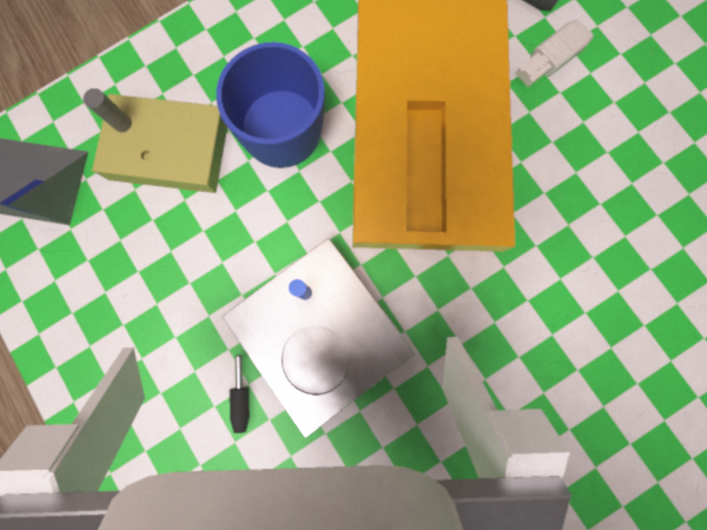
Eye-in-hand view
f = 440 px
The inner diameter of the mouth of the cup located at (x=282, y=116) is 5 cm.
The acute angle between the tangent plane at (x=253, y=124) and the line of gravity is 90°.
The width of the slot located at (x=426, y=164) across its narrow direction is 2 cm.
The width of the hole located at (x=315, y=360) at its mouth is 4 cm.
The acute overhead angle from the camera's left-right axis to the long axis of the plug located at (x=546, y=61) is 39°.
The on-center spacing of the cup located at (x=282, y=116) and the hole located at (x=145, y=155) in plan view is 8 cm.
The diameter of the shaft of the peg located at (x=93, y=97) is 1 cm.
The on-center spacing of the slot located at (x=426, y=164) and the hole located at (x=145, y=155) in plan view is 16 cm.
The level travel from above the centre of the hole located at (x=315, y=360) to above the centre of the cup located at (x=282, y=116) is 14 cm.
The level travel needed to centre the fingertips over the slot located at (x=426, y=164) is 12 cm.
